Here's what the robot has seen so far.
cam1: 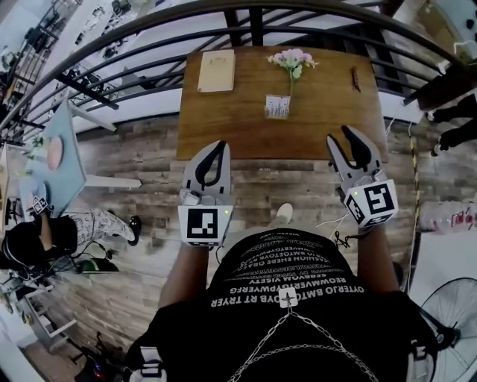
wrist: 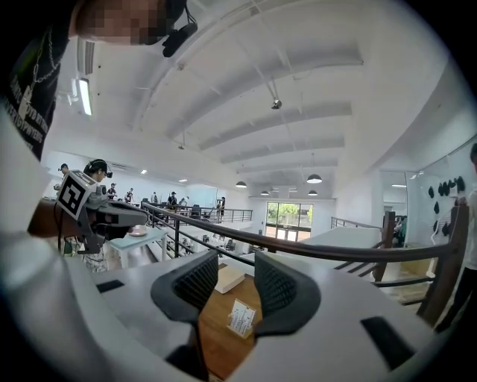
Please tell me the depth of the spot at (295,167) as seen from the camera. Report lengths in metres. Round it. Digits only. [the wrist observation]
4.9
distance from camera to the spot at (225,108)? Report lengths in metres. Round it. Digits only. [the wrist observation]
2.6
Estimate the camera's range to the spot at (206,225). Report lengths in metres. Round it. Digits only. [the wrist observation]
1.1
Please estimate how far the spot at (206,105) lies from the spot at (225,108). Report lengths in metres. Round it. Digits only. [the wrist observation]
0.5
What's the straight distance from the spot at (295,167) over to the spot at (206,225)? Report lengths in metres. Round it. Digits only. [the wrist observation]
5.1
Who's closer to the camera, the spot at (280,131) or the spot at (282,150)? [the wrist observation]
spot at (280,131)
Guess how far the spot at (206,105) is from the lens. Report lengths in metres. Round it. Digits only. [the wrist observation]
2.3
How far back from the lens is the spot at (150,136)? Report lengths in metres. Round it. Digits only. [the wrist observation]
3.2
